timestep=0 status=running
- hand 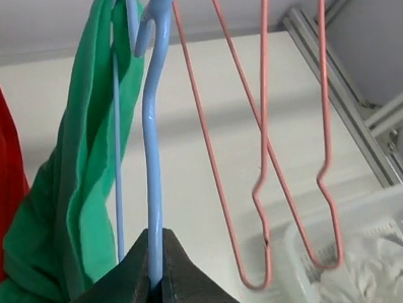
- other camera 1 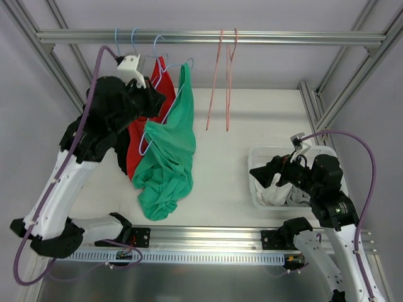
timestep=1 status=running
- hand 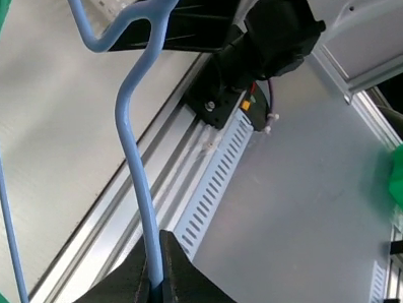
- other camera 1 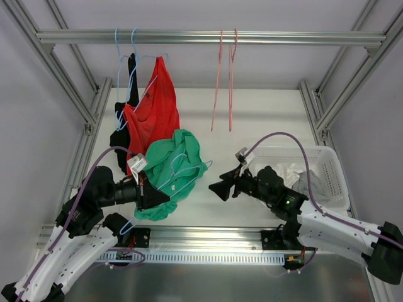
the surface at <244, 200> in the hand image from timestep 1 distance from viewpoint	54 centimeters.
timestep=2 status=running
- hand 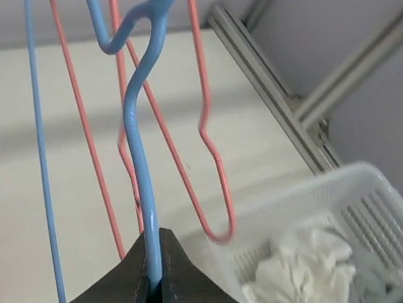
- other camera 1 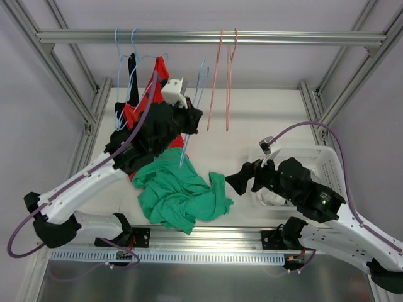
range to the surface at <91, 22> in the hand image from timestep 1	46 centimeters.
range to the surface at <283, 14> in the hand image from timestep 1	49 centimeters.
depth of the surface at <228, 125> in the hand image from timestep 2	74 centimeters.
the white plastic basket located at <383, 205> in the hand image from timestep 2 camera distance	65 centimeters.
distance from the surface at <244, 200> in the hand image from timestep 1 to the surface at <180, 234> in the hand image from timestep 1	13 centimeters.
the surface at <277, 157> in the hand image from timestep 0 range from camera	75 centimeters.
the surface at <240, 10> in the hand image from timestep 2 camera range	94 centimeters.
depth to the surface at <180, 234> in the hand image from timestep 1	45 centimeters.
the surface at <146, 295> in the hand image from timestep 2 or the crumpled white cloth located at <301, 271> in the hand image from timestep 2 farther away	The crumpled white cloth located at <301, 271> in the hand image from timestep 2.
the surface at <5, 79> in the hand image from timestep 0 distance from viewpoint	63 centimeters.
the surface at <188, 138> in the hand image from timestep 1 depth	51 centimeters.
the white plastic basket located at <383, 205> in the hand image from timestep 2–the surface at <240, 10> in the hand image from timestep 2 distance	53 centimeters.
